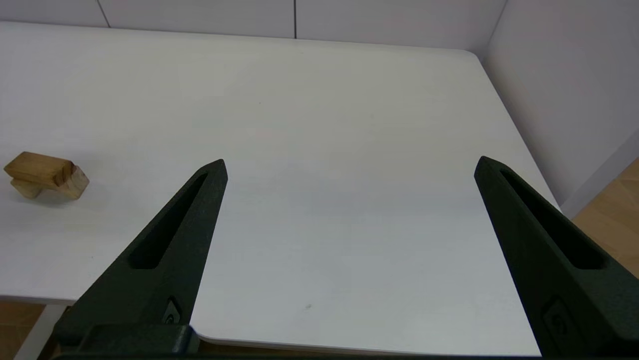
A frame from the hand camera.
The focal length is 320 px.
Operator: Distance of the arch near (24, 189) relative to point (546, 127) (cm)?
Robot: 64.9 cm
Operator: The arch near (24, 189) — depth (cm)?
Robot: 34.3 cm
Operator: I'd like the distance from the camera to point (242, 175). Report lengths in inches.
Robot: 15.2 in
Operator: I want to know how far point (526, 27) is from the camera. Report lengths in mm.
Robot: 518 mm
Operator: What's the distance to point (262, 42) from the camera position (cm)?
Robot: 65.6 cm
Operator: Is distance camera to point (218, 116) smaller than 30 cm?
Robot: no
